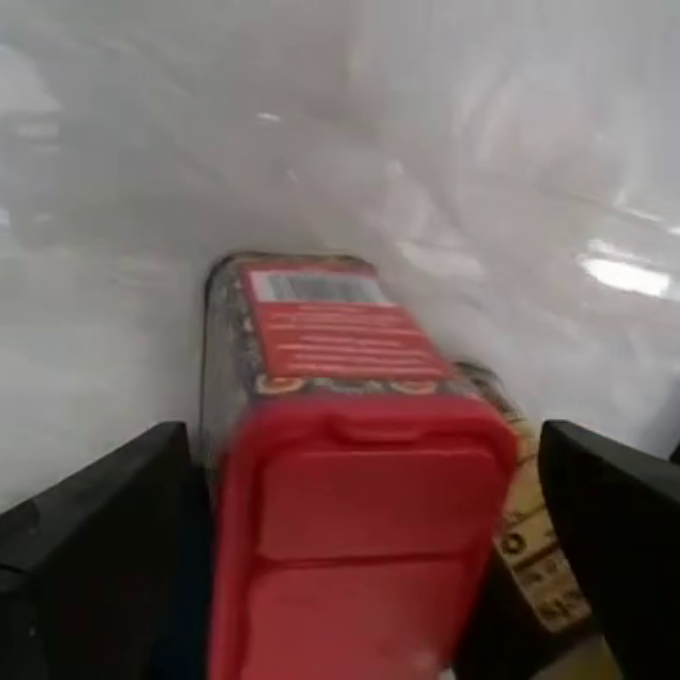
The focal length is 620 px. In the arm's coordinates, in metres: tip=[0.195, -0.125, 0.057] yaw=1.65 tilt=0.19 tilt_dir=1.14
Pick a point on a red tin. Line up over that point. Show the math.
Red tin: at (346, 435)
Going straight down, the gripper lands at: (370, 447)
Offset right in the image ≈ -0.008 m
Offset up in the image ≈ 0.014 m
Image right, in the arm's axes = (cos(yaw), sin(yaw)) = (cos(1.65), sin(1.65)) = (-0.079, 0.997)
Image up, in the arm's axes = (-sin(yaw), cos(yaw)) = (-0.997, -0.079)
Move = offset right · image right + offset up · image up = -0.008 · (-0.079, 0.997) + 0.014 · (-0.997, -0.079) = (-0.013, -0.009) m
New position = tip + move = (0.195, -0.125) + (-0.013, -0.009) = (0.182, -0.134) m
Distance to move = √((-0.013)² + (-0.009)²) = 0.016 m
Lined up to begin with (within 0.02 m)? 0.016 < 0.02, so yes
